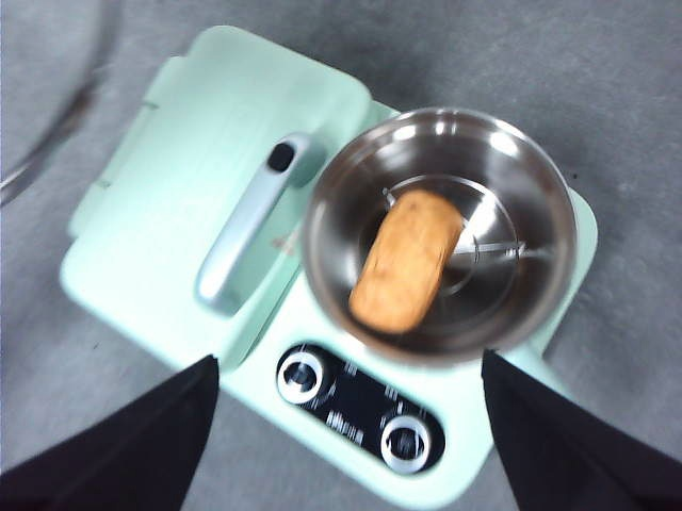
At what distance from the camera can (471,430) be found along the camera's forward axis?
327mm

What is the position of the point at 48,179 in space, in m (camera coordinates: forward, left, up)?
(0.499, 0.311, 0.077)

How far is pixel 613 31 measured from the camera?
1.340 feet

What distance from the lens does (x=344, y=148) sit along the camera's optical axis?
0.275m

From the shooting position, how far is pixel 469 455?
1.068 feet

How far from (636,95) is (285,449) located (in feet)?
1.359

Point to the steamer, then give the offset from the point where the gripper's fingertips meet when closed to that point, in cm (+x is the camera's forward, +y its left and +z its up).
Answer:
(538,192), offset (13.4, -10.0, 6.3)

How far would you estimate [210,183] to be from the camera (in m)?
0.359

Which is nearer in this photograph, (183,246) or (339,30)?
(183,246)

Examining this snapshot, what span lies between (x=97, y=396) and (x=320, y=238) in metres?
0.309

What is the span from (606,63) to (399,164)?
249mm

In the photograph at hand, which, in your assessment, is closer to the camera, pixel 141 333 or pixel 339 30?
pixel 141 333

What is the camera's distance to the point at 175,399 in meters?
0.097

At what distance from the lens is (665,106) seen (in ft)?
1.281

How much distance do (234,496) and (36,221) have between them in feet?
1.107

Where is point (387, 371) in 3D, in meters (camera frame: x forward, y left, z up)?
(0.344, -0.027, -0.084)

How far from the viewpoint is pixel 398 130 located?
0.273 metres

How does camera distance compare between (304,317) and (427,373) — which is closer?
(427,373)
